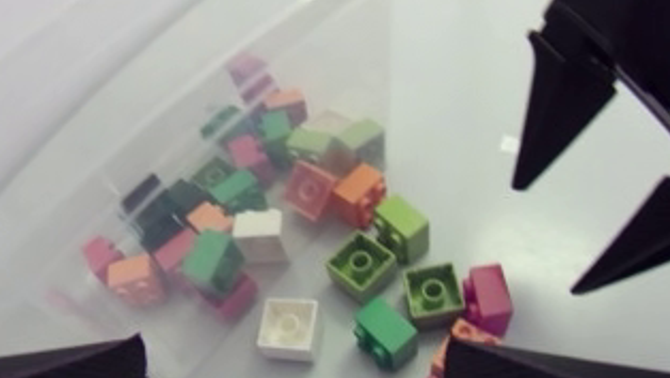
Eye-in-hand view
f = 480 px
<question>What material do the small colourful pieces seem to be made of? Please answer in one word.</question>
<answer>Plastic</answer>
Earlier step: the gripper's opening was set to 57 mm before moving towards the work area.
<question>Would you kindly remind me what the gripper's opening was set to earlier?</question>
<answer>57 mm</answer>
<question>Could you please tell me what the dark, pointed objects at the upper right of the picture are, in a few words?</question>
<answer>Parts of the black gripper</answer>
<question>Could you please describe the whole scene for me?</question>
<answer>Many small toy building bricks in green, orange, pink and white are gathered on a pale, smooth surface. Some are seen through a translucent, cloudy panel on the left, while others lie in the open towards the bottom centre. Dark pointed gripper parts show at the right and along the bottom edge.</answer>
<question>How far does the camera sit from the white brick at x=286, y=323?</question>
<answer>27.7 cm</answer>
